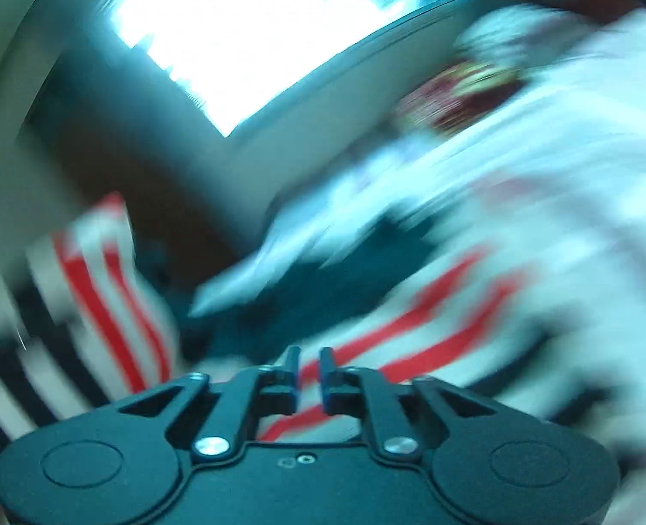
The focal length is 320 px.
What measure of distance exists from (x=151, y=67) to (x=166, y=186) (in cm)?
79.1

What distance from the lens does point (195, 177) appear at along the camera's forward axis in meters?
1.684

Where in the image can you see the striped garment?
(88, 288)

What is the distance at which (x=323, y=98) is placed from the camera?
163.1cm

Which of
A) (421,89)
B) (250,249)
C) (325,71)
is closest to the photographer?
(421,89)

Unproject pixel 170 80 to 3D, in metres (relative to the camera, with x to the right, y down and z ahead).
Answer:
(-0.881, -1.094, 1.509)

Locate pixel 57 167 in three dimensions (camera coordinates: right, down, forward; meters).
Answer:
(-1.916, -0.736, 1.653)

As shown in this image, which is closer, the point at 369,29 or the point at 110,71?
the point at 110,71

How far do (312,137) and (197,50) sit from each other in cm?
92.8

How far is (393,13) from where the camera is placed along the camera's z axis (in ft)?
4.970

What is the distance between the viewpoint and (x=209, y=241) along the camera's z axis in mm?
2030

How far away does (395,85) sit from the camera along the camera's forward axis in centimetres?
157.4

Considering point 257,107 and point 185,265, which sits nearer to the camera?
point 257,107

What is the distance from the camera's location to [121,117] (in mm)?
1461

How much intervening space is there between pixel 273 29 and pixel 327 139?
781 mm

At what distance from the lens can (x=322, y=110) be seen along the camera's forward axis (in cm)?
166.4

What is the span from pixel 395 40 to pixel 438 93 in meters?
0.642

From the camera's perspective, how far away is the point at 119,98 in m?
1.400
